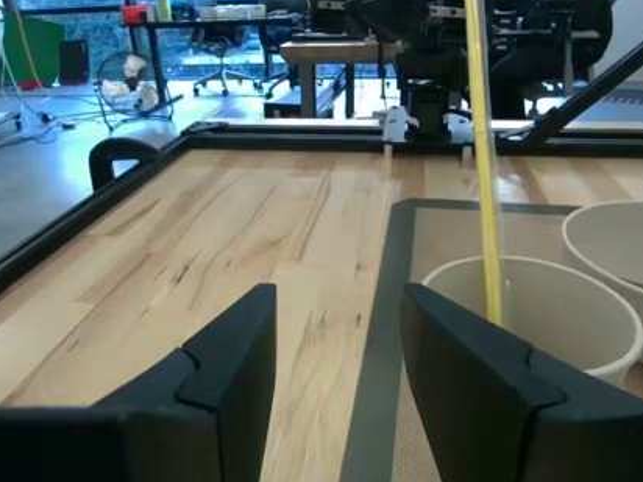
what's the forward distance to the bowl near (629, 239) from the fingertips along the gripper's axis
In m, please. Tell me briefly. 0.246 meters forward.
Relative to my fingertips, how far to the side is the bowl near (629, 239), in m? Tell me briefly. 0.234 meters right.
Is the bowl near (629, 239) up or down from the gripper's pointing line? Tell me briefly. It's down.
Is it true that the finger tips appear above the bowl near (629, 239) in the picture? No.
